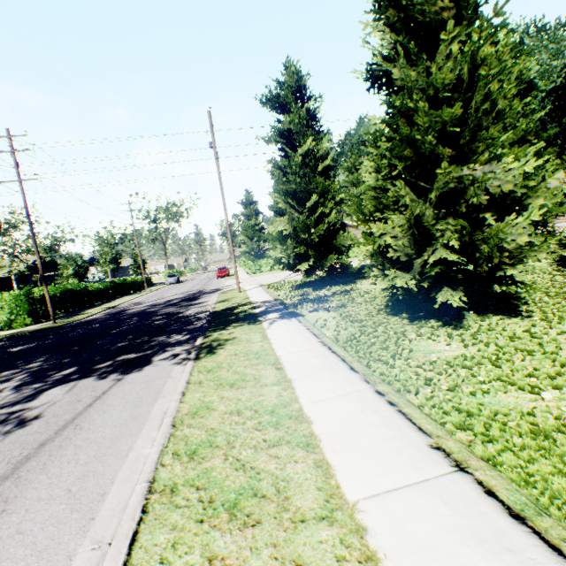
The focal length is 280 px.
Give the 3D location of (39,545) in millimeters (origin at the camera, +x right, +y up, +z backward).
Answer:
(-2326, -2503, -2701)

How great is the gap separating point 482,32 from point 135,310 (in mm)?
20515

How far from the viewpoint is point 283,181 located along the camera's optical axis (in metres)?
14.8

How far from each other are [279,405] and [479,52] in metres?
7.52

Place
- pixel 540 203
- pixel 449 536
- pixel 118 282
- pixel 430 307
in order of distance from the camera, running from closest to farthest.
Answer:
pixel 449 536 → pixel 540 203 → pixel 430 307 → pixel 118 282

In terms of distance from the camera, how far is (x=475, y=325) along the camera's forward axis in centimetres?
656

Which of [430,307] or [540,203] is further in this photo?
[430,307]

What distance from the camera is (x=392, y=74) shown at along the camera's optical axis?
6.87 m

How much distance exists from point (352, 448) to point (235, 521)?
1.40m

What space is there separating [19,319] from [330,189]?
20848mm

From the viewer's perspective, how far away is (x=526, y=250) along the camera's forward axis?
21.1 feet

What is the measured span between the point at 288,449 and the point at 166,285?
146 ft

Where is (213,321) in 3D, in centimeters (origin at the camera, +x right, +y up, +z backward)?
(-276, -153, -1124)

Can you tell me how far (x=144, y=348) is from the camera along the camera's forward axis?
9250mm

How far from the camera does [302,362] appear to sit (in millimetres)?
5844

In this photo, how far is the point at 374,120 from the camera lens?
731 cm

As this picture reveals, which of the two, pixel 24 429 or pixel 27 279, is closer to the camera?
pixel 24 429

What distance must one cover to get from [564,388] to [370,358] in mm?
2752

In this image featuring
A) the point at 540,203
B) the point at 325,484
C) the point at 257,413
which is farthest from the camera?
the point at 540,203

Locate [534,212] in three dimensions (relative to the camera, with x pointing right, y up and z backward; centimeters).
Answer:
(468, 131, -527)

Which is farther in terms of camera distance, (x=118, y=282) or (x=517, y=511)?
(x=118, y=282)

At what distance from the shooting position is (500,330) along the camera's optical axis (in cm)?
611

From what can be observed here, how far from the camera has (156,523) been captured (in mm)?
2613
